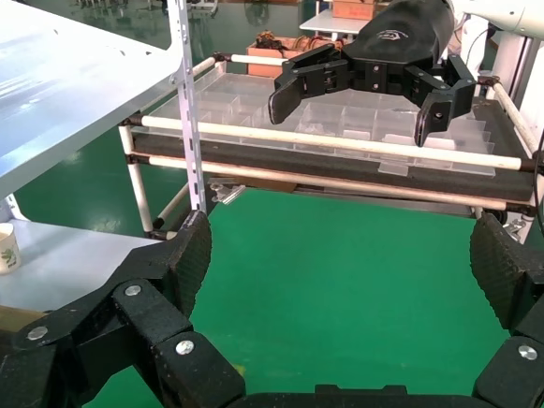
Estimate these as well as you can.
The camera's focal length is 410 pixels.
[request] What's the z-distance of the spot at pixel (266, 196) from the camera?
[reply] 85.2 centimetres or so.
[request] The spot at pixel (426, 371) — depth?
[reply] It's about 50.9 centimetres away.
[request] Please tell me the depth of the spot at pixel (51, 273) as seen from the camera.
[reply] The depth is 85.8 centimetres.
